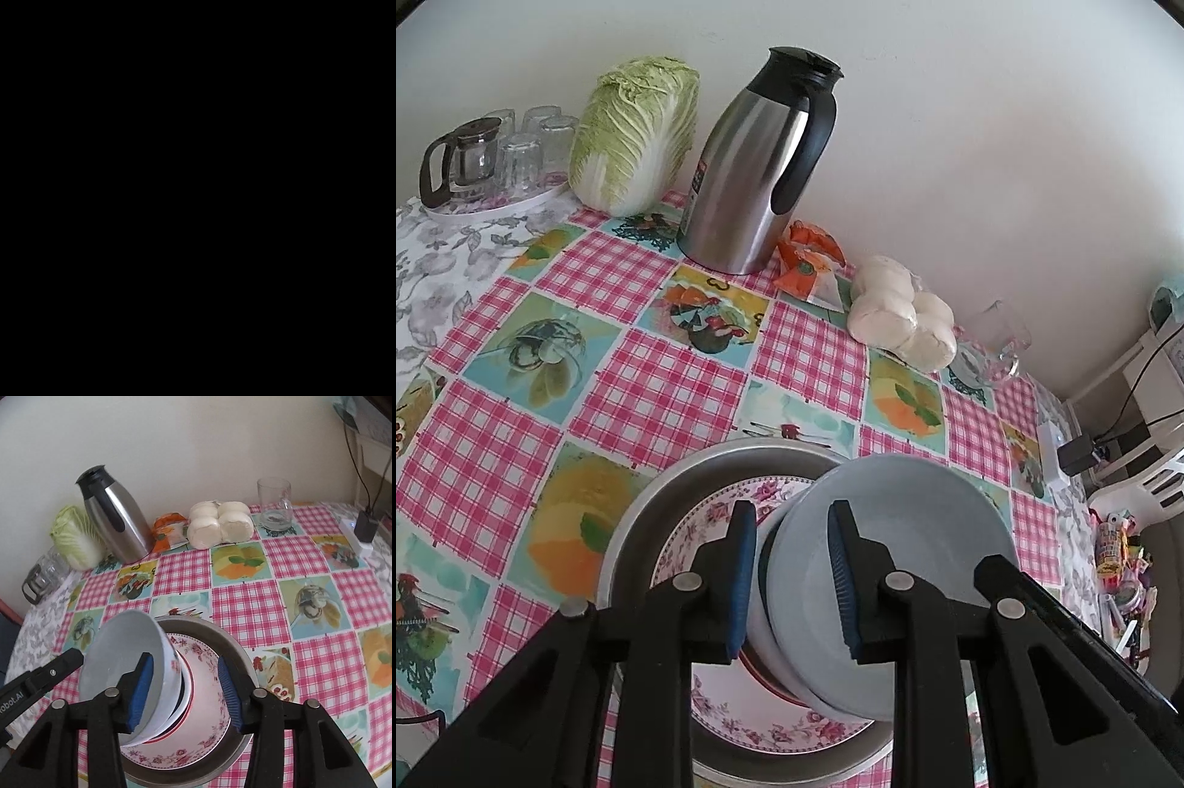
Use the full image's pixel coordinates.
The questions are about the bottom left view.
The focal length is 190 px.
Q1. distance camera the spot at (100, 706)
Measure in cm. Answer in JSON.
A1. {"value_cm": 5.9}

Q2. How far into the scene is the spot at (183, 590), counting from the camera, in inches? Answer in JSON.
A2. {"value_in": 14.4}

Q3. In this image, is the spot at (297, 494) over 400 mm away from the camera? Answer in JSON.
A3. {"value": true}

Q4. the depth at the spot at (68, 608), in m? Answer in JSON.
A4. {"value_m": 0.446}

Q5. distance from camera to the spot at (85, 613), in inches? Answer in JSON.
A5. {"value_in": 16.0}

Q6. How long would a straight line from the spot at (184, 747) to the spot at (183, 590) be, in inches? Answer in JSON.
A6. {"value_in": 10.9}

